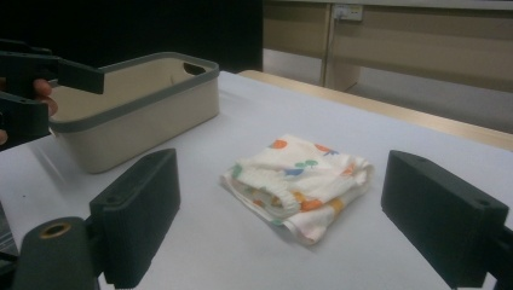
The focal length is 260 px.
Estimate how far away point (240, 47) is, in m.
1.35
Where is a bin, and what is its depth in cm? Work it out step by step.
Position in the image: (145, 114)
Endpoints: (61, 137), (218, 70)
Apparent size = sqrt((218 - 61)^2 + (137 - 70)^2) = 171 px
Actual size: about 24.3 cm
Distance = focal length * actual size / apparent size = 260 * 24.3 / 171 = 36.9 cm
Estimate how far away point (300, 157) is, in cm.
35.9
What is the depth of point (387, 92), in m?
2.13
